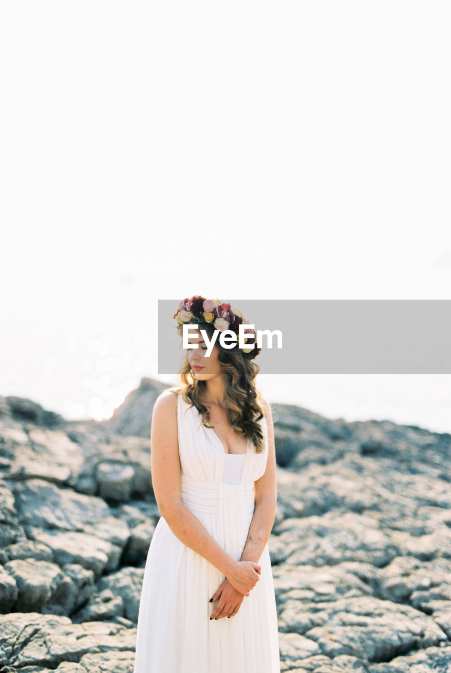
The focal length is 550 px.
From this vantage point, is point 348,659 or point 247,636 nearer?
point 247,636

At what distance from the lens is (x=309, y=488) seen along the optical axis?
712 centimetres

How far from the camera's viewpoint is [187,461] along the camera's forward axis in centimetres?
288

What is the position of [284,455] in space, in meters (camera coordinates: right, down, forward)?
(0.92, 1.86, 8.66)

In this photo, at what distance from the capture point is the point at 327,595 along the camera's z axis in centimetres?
480

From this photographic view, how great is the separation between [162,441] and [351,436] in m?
7.11

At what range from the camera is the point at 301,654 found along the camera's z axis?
3.95 meters

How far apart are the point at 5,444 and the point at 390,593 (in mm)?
4229

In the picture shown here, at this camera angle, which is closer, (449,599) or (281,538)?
(449,599)

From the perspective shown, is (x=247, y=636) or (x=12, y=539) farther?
(x=12, y=539)

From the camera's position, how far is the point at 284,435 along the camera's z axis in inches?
345

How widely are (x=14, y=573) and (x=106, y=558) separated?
2.95ft

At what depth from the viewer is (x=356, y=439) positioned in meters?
9.31

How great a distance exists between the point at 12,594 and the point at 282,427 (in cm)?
566

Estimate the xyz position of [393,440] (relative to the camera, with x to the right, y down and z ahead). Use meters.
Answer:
(2.78, 1.72, 9.11)

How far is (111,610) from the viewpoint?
4.29 m

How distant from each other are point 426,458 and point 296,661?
17.8ft

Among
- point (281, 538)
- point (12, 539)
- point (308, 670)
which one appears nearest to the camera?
point (308, 670)

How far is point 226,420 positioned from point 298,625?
7.51 feet

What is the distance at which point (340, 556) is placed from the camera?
18.1 feet

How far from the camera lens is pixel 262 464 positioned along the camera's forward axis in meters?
3.07

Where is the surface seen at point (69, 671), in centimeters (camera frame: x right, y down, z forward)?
(-95, 202, 334)

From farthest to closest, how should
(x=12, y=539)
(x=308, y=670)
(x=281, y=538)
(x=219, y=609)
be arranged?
1. (x=281, y=538)
2. (x=12, y=539)
3. (x=308, y=670)
4. (x=219, y=609)
